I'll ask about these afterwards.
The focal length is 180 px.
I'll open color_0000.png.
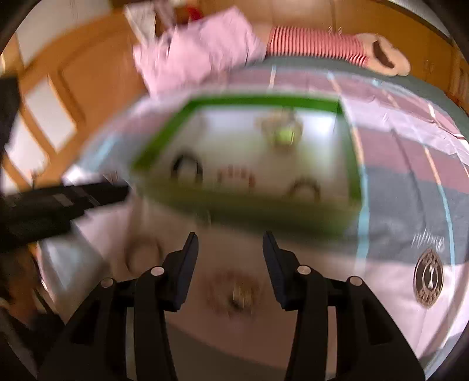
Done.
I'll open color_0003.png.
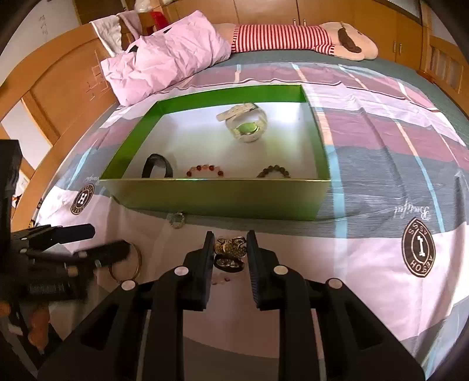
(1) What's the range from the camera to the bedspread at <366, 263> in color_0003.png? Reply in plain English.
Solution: The bedspread at <366, 263> in color_0003.png is at a depth of 5.6 inches.
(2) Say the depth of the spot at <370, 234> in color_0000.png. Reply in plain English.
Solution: In camera coordinates, the spot at <370, 234> in color_0000.png has a depth of 6.5 inches.
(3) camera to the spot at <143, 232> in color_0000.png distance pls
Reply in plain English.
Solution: The distance from the camera to the spot at <143, 232> in color_0000.png is 9.3 inches.
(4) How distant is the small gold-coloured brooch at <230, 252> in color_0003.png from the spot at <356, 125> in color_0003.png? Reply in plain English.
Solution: The vector from the spot at <356, 125> in color_0003.png to the small gold-coloured brooch at <230, 252> in color_0003.png has a length of 12.7 inches.
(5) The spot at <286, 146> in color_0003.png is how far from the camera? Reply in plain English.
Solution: In camera coordinates, the spot at <286, 146> in color_0003.png has a depth of 10.3 inches.
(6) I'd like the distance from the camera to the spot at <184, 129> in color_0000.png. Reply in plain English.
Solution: The distance from the camera to the spot at <184, 129> in color_0000.png comes out to 12.5 inches.
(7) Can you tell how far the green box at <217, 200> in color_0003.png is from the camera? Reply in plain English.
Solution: The distance from the camera to the green box at <217, 200> in color_0003.png comes out to 7.2 inches.
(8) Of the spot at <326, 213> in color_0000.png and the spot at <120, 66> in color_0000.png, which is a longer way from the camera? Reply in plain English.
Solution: Measured from the camera, the farther of the spot at <326, 213> in color_0000.png and the spot at <120, 66> in color_0000.png is the spot at <120, 66> in color_0000.png.
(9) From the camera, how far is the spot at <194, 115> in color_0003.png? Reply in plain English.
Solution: Along the camera's viewing axis, the spot at <194, 115> in color_0003.png is 12.9 inches out.
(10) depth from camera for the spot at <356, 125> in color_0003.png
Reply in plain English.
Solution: The distance between the lens and the spot at <356, 125> in color_0003.png is 10.4 inches.
